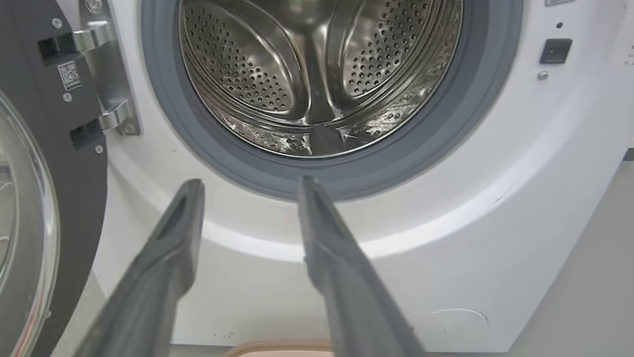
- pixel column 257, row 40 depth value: 68.2 cm
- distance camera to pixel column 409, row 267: 46.9 cm
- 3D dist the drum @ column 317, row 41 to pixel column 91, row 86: 49.7 cm
